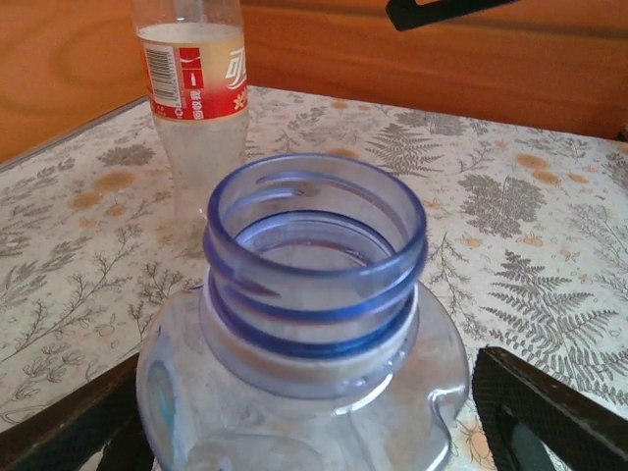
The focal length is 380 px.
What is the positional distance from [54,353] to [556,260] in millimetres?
383

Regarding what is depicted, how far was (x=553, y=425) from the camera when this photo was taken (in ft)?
0.214

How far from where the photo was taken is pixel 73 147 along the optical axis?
17.83 inches

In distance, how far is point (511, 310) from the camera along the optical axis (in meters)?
0.277

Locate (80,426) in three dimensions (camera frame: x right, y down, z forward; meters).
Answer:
(-0.039, 0.032, 0.063)

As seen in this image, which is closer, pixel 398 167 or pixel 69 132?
pixel 398 167

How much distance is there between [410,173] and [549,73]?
0.320 metres

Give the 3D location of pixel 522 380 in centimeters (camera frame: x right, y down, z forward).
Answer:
(4.0, 2.8, 7.4)

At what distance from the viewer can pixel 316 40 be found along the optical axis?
2.106 ft

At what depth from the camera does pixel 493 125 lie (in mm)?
569

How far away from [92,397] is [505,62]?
668mm

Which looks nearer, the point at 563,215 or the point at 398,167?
the point at 563,215

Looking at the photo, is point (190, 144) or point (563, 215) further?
point (563, 215)

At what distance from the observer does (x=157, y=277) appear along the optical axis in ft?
0.949

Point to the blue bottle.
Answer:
[314, 255]

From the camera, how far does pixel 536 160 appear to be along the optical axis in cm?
48.0

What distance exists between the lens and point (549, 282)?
0.997ft

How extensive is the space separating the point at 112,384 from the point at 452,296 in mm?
257
